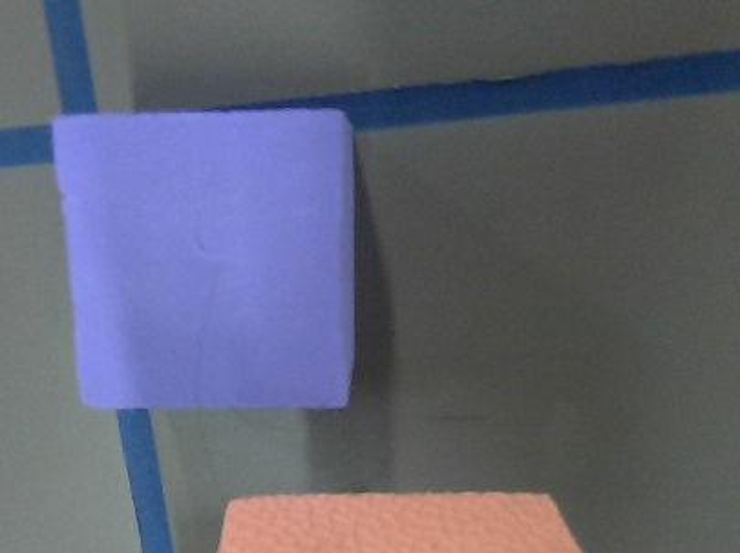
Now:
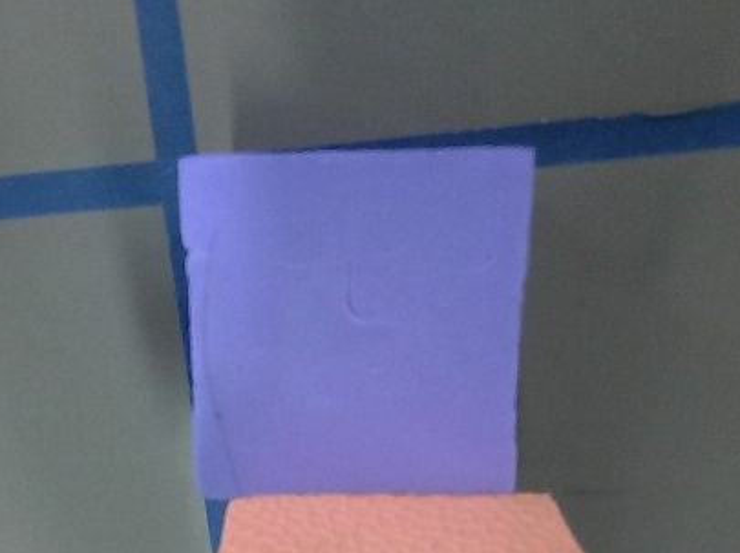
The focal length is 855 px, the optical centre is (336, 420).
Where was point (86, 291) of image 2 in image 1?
[9, 239]
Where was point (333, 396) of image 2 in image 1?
[182, 315]
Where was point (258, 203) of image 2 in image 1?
[109, 147]
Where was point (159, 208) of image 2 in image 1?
hidden
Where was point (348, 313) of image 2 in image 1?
[190, 241]
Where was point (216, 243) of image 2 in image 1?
[76, 182]
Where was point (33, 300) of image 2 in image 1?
out of view
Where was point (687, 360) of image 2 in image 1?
[545, 299]
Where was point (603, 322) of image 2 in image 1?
[468, 265]
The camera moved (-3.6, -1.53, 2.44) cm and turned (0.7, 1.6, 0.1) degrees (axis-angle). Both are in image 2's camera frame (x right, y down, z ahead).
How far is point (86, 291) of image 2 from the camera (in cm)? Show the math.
In image 1: (9, 239)
Lens distortion: small
With the camera's turn undone = (9, 239) rotated by (-0.7, -1.6, -0.1) degrees = (-18, 249)
Parallax in x = -18 - 86 = -104 px
Pixels from centre = -18 - 336 = -354 px
Depth = (focal length * move right - pixels from centre * move ahead) / parallax = (855 * (-3.6) - (-354) * 2.44) / (-104) = (-3078 - (-863.76)) / (-104) = -2214.24 / (-104) = 21.3 cm
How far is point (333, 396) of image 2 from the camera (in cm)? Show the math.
In image 1: (182, 315)
Lens distortion: small
With the camera's turn undone = (182, 315) rotated by (-0.7, -1.6, -0.1) degrees = (157, 325)
Parallax in x = 157 - 333 = -176 px
Pixels from centre = 157 - 336 = -179 px
Depth = (focal length * move right - pixels from centre * move ahead) / parallax = (855 * (-3.6) - (-179) * 2.44) / (-176) = (-3078 - (-436.76)) / (-176) = -2641.24 / (-176) = 15.0 cm
